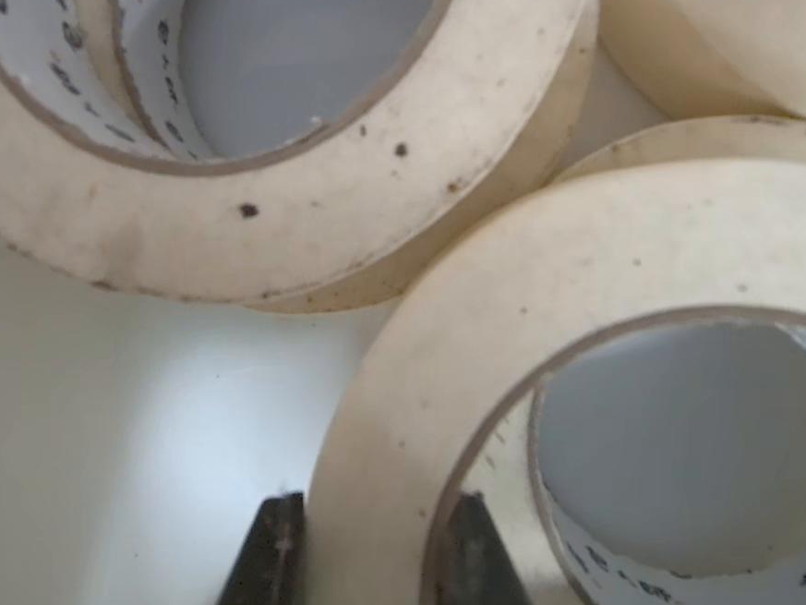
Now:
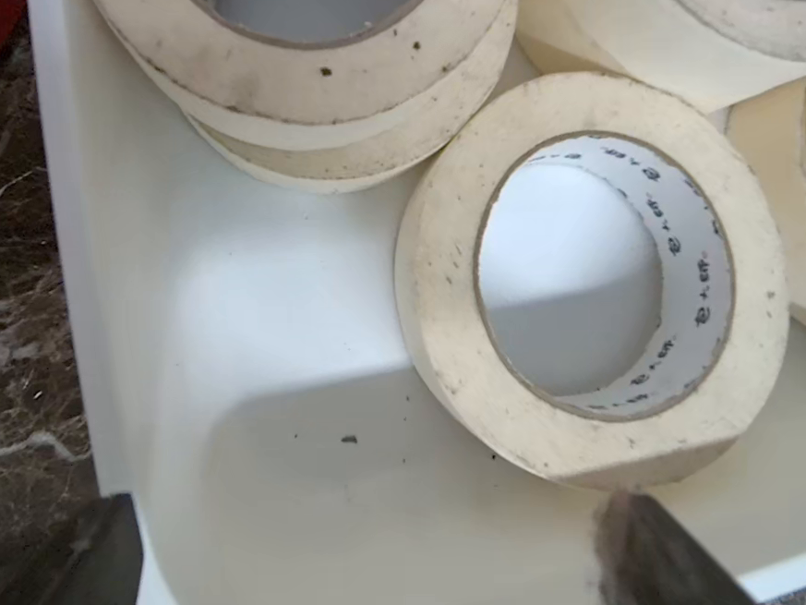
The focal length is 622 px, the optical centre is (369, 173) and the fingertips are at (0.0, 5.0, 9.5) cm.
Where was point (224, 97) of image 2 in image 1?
[88, 266]
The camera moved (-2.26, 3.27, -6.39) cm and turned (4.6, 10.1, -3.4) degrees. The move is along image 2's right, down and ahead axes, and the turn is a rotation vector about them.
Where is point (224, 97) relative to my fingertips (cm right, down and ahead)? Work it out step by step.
Match in image 1: (88, 266)
Lens distortion: small
Corrected for the turn = (88, 266) rotated by (-4.6, -10.1, 3.4) degrees = (-70, 308)
Shift in x = -70 - 224 = -294 px
Pixels from centre = -70 - 369 = -439 px
Depth = (focal length * move right - pixels from centre * move ahead) / shift = (622 * (-2.26) - (-439) * (-6.39)) / (-294) = (-1405.72 - 2805.21) / (-294) = -4210.93 / (-294) = 14.3 cm
Right of the camera ≈ -3.3 cm
Down from the camera ≈ -1.6 cm
From the fingertips = (right, down, depth) - fingertips = (-3.3, -1.6, 14.3) - (0.0, 5.0, 9.5) = (-3.3, -6.6, 4.8) cm
Is that point where the fingertips would close? no
